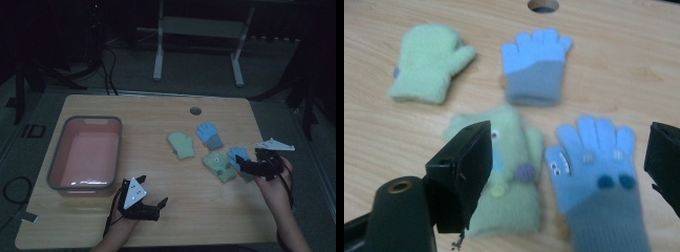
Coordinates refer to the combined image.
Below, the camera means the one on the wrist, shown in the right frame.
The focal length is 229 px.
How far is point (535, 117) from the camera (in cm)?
23.7
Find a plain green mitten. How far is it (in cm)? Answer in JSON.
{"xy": [428, 63], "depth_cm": 25.0}
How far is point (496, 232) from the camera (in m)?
0.168
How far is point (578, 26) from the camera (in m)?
0.328
